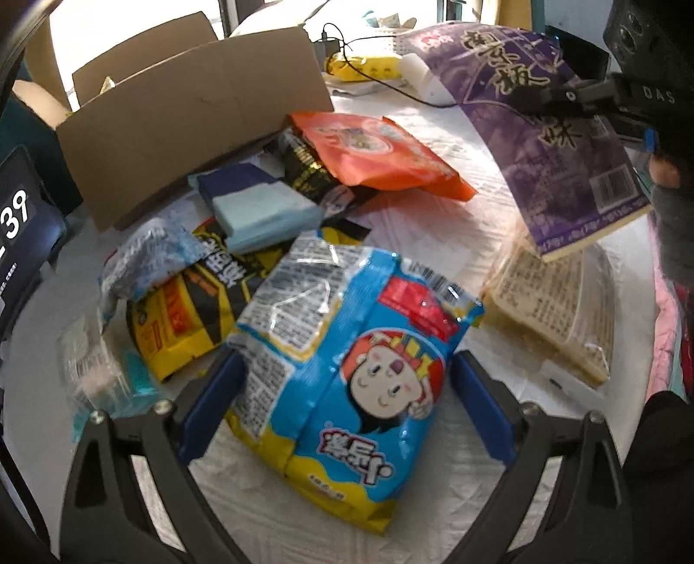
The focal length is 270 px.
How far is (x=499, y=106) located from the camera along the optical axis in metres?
0.115

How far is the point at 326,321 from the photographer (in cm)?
9.8

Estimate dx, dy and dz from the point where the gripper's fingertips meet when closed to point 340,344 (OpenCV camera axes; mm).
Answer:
(-1, -13, -39)

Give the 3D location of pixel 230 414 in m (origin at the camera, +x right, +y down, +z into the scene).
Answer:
(-0.049, 0.057, 0.096)

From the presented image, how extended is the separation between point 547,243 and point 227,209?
0.593 feet

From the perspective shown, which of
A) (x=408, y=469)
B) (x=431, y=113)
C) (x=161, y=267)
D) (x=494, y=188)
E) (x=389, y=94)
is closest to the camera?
(x=408, y=469)

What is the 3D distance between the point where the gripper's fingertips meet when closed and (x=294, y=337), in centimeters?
4.0

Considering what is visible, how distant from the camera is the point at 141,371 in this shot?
0.344 ft

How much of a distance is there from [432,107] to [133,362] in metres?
0.426

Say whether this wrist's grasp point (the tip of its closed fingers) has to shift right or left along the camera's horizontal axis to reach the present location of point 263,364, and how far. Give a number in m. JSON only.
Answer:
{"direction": "left", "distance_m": 0.032}

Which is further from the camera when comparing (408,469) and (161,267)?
(161,267)

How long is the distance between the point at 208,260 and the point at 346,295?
8.3 centimetres

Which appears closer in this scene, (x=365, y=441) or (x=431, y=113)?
(x=365, y=441)

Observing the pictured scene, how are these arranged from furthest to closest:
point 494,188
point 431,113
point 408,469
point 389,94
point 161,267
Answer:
1. point 389,94
2. point 431,113
3. point 494,188
4. point 161,267
5. point 408,469

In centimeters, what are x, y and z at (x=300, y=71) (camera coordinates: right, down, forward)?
(-4.6, -21.4, 20.6)

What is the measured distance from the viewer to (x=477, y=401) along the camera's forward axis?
0.262 ft

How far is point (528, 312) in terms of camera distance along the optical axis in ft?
0.334

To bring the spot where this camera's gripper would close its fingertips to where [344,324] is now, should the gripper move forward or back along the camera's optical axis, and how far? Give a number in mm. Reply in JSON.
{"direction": "back", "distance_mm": 36}

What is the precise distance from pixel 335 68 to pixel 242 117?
0.231 m

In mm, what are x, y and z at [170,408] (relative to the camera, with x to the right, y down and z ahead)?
(-55, 40, 63)

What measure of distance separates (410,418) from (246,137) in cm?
24.5

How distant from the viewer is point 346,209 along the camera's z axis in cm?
16.0

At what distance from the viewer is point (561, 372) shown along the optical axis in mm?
97

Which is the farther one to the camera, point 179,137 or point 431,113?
point 431,113

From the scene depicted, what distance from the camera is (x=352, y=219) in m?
0.171

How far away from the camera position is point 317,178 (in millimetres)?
162
